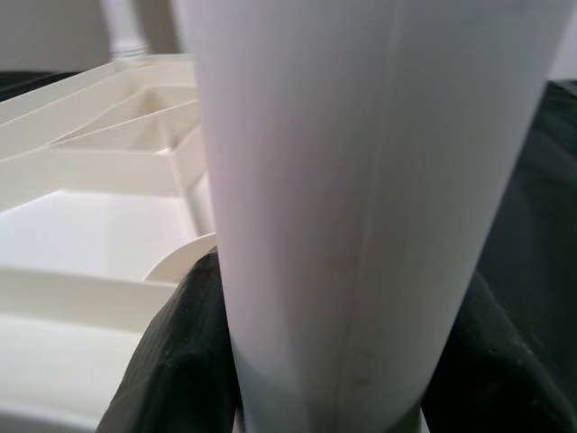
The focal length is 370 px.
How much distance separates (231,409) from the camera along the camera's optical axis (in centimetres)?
6.1

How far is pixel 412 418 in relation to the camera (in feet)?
0.201

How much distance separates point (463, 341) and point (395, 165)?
1.17 inches

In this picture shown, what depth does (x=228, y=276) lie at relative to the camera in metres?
0.058

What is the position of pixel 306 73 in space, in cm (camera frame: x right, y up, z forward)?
(0.2, 1.8, 4.7)

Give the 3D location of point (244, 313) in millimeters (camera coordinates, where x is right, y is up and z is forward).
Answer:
(-7, -16, 57)

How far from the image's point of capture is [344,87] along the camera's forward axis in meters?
0.047

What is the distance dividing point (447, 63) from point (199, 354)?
0.173 ft

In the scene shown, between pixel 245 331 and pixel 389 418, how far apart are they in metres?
0.027

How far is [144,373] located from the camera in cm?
5.5

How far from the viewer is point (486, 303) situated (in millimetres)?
59

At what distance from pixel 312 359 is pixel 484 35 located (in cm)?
4.9

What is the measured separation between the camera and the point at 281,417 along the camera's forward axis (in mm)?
61

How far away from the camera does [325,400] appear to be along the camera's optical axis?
57 mm

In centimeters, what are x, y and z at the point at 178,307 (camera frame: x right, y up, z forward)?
(-1.9, -1.6, 6.2)

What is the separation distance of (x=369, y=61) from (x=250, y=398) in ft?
0.184

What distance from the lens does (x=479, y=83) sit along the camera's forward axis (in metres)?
0.047
